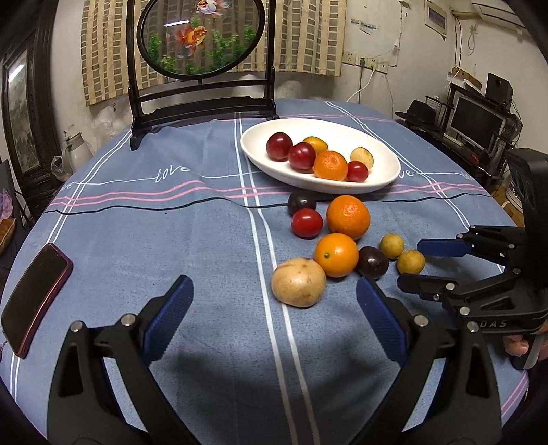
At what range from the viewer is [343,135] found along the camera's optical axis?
384 mm

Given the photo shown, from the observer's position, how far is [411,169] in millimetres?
322

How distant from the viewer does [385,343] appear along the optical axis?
69 mm

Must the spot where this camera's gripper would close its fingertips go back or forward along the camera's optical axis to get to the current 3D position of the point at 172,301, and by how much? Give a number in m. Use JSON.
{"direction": "back", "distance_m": 0.047}

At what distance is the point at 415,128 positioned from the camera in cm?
104.4

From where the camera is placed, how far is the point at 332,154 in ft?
0.829

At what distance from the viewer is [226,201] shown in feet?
0.750

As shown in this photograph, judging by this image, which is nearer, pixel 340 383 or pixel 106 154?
pixel 340 383

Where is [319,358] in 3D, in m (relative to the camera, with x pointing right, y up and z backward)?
(0.031, -0.097, -0.118)

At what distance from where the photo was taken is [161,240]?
0.633 feet

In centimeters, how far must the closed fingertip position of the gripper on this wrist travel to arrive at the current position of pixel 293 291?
2.4

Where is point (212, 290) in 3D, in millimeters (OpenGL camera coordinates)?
(-49, -59, -157)

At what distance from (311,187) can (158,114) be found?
438 mm

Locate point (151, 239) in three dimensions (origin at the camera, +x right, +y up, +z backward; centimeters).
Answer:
(-12.8, -2.4, -19.3)

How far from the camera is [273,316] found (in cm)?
14.4

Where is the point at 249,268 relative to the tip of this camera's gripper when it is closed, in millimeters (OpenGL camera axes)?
(-21, -9, -46)

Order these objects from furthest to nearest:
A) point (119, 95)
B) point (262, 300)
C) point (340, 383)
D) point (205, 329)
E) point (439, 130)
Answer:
1. point (439, 130)
2. point (119, 95)
3. point (262, 300)
4. point (205, 329)
5. point (340, 383)

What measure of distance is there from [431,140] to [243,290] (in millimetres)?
1328

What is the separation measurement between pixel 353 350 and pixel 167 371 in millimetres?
133

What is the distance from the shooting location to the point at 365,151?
0.910 ft

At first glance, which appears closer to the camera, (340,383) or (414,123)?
(340,383)

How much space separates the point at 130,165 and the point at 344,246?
0.371 meters

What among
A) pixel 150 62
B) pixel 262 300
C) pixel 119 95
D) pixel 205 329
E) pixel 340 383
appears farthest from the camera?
pixel 119 95

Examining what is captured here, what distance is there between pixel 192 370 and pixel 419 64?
1.781m

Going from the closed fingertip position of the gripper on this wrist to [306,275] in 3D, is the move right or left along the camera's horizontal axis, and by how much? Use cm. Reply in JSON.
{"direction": "right", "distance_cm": 2.3}

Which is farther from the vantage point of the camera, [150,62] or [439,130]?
[439,130]

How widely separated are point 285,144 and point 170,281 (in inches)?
9.05
